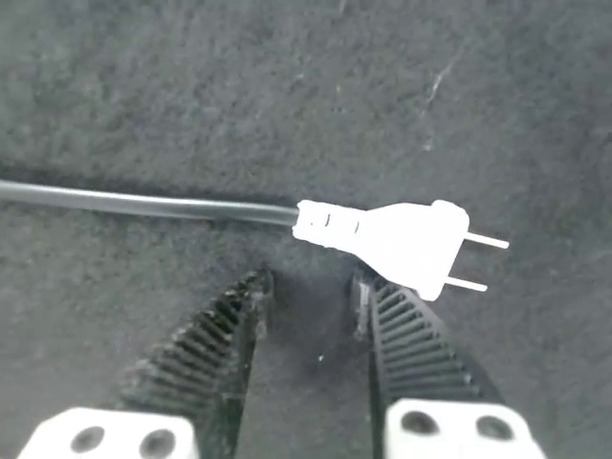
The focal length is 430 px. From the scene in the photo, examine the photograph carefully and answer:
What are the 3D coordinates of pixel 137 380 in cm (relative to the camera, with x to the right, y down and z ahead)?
(-3.2, 3.1, 8.6)

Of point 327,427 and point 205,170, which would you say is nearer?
point 205,170

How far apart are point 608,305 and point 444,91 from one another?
8.8 cm

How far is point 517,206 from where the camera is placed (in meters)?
0.115

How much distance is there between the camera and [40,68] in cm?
9.0

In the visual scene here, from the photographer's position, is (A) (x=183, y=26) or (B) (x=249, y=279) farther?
(B) (x=249, y=279)

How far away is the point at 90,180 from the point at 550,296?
0.422ft

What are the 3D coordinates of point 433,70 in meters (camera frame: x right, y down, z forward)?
(0.030, -0.034, 0.098)

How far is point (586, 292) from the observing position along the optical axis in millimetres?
129

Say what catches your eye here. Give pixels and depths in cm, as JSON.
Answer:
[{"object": "thin metal prongs", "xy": [490, 242], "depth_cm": 11.8}, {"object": "white two-prong plug", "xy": [382, 240], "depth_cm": 10.9}]

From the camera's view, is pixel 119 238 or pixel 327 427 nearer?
pixel 119 238

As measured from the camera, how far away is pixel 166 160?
0.328ft

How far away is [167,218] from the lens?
0.106 m

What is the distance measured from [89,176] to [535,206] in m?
0.112

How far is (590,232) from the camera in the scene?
12.0 cm

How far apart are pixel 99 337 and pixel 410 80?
0.337ft

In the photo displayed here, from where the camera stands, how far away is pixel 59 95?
92 mm

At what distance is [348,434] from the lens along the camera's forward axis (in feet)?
0.464
